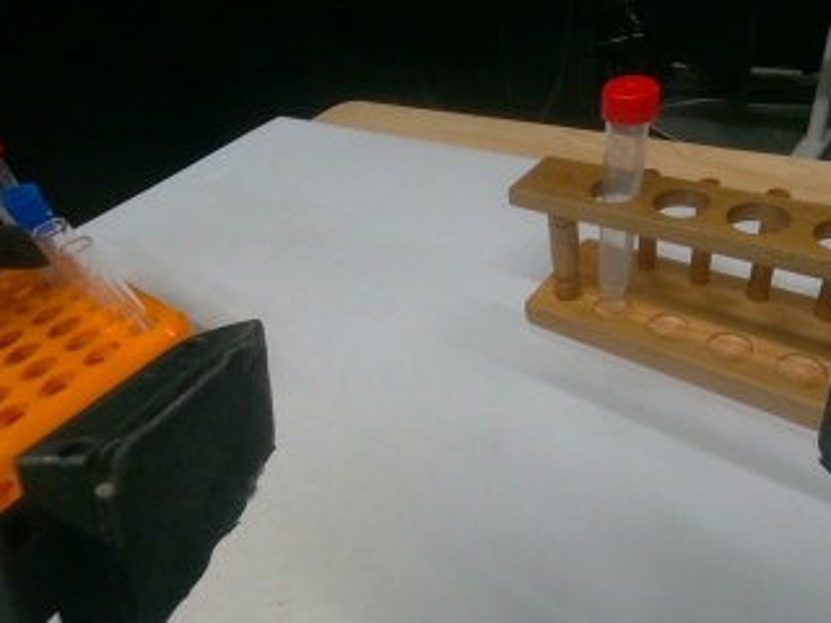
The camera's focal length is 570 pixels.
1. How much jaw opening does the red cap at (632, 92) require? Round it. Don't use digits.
two centimetres
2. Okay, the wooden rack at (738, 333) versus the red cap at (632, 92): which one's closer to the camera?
the red cap
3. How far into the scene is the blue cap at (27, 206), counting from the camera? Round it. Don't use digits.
twenty-seven centimetres
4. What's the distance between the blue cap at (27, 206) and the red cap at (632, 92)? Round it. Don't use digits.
twenty-eight centimetres
